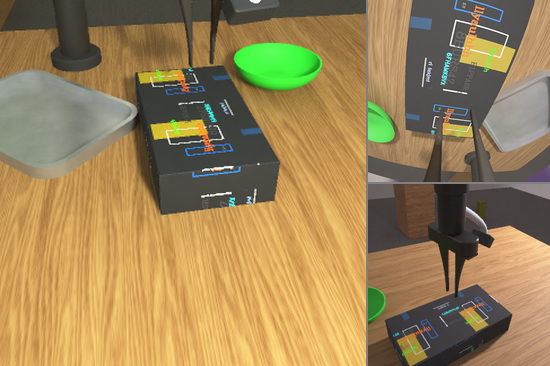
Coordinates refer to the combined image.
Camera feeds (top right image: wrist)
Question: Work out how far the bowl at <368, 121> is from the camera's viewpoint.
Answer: roughly 287 millimetres

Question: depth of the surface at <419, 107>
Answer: roughly 197 millimetres

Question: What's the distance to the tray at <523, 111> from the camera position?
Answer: roughly 301 millimetres

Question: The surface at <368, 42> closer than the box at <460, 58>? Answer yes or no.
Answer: no

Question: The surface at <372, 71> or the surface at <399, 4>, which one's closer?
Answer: the surface at <399, 4>

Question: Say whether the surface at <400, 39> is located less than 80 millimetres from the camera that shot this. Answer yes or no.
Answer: no

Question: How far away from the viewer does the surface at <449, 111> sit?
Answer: roughly 206 millimetres

